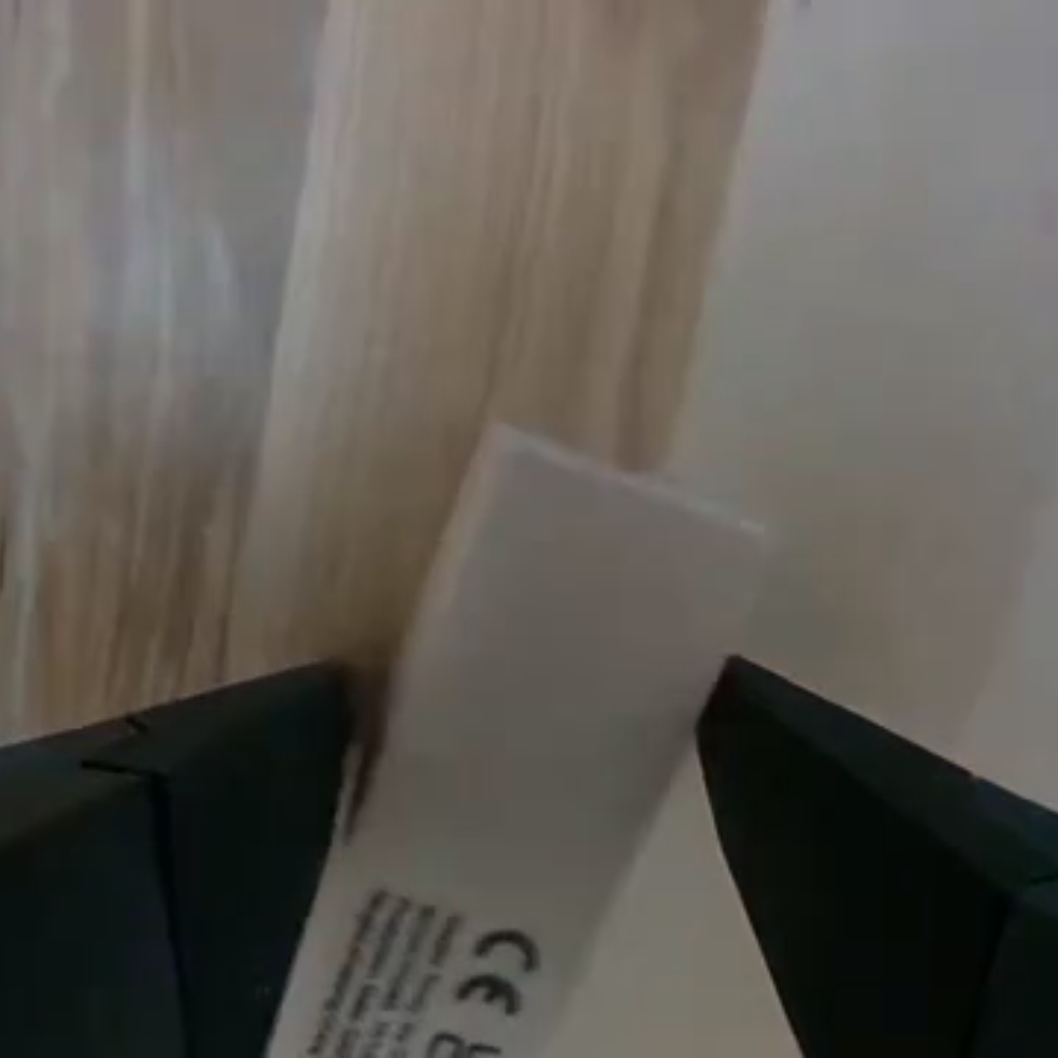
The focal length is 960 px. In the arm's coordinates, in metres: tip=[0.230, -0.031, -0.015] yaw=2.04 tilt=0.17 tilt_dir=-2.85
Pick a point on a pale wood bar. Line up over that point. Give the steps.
Pale wood bar: at (545, 733)
Going straight down, the gripper lands at: (509, 703)
Offset right in the picture ≈ 0.002 m
Offset up in the picture ≈ 0.002 m
Picture right, in the arm's axes = (cos(yaw), sin(yaw)) = (cos(2.04), sin(2.04)) = (-0.452, 0.892)
Picture up, in the arm's axes = (-sin(yaw), cos(yaw)) = (-0.892, -0.452)
Move = offset right × picture right + offset up × picture up = 0.002 × (-0.452, 0.892) + 0.002 × (-0.892, -0.452) = (-0.003, 0.001) m
Goal = tip + move = (0.230, -0.031) + (-0.003, 0.001) = (0.227, -0.030) m
Length of the move = √((-0.003)² + 0.001²) = 0.003 m
Lined up to begin with (within 0.02 m)? 0.003 < 0.02, so yes
